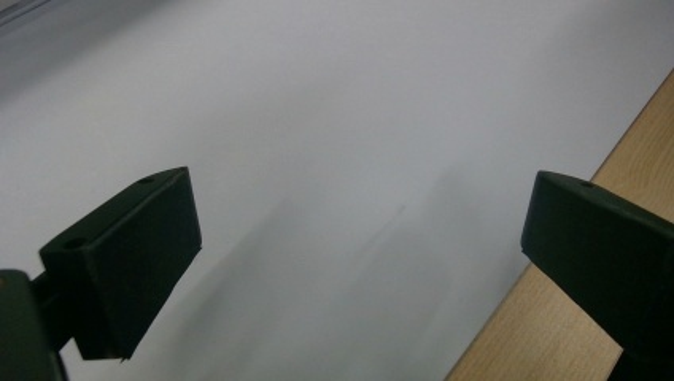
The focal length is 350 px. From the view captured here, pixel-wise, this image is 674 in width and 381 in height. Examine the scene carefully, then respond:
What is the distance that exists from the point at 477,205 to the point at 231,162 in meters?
0.10

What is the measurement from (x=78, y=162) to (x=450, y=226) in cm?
14.3

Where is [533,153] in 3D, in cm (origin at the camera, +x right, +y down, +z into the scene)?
(7.9, -1.5, 13.8)

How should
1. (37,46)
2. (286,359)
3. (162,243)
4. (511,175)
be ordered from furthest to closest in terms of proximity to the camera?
(37,46)
(511,175)
(286,359)
(162,243)

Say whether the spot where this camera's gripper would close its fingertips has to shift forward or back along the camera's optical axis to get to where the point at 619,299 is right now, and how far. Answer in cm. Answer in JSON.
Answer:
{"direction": "back", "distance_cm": 4.5}

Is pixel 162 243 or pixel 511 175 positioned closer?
pixel 162 243

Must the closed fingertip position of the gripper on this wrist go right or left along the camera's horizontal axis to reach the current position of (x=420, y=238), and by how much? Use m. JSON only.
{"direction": "right", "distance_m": 0.020}

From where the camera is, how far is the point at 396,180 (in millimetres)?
132

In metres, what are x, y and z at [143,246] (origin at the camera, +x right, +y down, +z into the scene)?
(-0.039, 0.011, 0.069)

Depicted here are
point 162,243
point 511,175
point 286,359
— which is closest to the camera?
point 162,243

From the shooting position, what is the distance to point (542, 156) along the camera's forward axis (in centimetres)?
13.8

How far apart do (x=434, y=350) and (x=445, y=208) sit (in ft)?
0.16

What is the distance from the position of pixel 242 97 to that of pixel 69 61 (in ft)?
0.27

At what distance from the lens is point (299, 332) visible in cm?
10.9

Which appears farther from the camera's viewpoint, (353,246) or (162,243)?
(353,246)

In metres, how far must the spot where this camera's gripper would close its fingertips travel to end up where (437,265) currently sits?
0.04

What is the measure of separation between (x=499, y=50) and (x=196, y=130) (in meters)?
0.14

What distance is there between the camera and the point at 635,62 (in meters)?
0.16

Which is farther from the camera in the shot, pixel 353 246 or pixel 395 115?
pixel 395 115

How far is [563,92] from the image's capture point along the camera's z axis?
0.15 m

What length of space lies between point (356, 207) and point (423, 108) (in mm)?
54

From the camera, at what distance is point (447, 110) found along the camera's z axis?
0.15 m

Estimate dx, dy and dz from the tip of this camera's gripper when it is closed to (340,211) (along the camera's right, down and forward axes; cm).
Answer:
(-0.8, 0.6, 1.5)

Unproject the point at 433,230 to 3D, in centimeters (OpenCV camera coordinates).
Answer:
(3.4, 1.4, 12.4)

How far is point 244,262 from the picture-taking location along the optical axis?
11.8 centimetres

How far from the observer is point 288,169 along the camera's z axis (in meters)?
0.13

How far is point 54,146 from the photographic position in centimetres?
13.5
